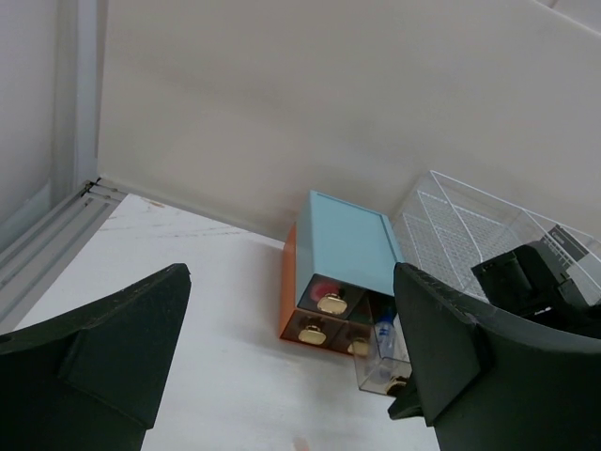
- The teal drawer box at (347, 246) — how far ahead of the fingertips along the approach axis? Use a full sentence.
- In the pointing direction, the distance still to close between the jaws and the teal drawer box at (347, 246) is 257 mm.
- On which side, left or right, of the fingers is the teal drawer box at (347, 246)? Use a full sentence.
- The teal drawer box at (347, 246) is positioned to the gripper's right.
